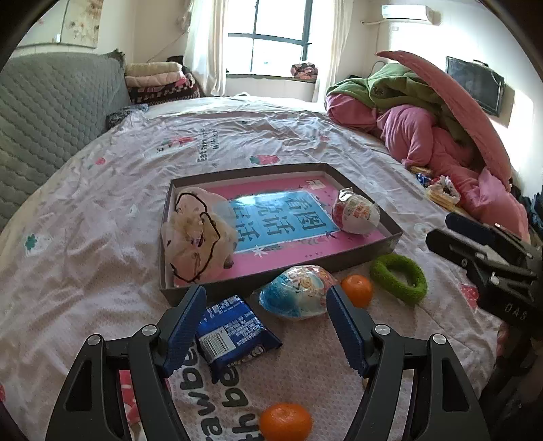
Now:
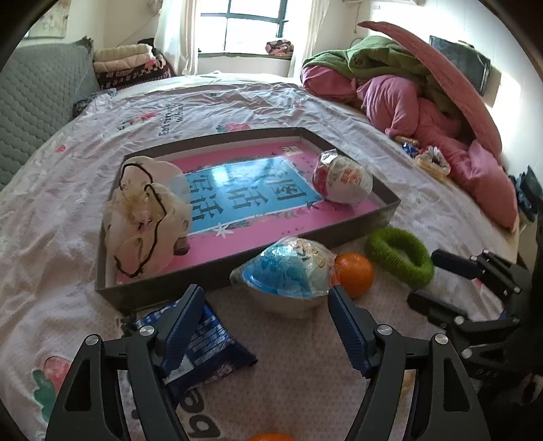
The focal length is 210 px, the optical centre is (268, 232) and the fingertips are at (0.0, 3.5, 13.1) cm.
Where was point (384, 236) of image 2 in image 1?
[385, 262]
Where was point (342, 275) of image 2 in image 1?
[348, 290]
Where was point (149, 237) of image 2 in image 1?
[205, 253]
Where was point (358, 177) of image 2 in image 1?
[368, 213]
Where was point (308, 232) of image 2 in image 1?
[325, 257]
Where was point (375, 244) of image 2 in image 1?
[376, 268]
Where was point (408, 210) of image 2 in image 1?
[413, 238]
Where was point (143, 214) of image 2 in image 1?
[193, 234]
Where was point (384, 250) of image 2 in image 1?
[383, 272]
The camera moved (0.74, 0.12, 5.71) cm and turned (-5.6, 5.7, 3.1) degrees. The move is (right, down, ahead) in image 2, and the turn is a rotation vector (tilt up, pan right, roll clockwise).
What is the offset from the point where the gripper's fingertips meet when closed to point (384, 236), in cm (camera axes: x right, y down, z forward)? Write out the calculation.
Match in image 1: (385, 262)
Lens distortion: too large to triangulate
Depth ≈ 18.0 cm
Right of the camera ≈ 11.2 cm
Down from the camera ≈ 0.4 cm
Offset = (right, down, depth) - fingertips = (11.2, 0.4, 18.0) - (0.0, 3.5, 13.1) = (11.2, -3.1, 4.9) cm
Between the fingers? no
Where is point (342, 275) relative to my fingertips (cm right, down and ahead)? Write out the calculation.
Match in image 1: (348, 290)
Lens distortion: too large to triangulate
Depth ≈ 14.8 cm
Right of the camera ≈ 5.6 cm
Down from the camera ≈ 3.2 cm
Offset = (right, down, depth) - fingertips = (5.6, 3.2, 14.8) - (0.0, 3.5, 13.1) = (5.6, -0.3, 1.7) cm
Between the fingers? no
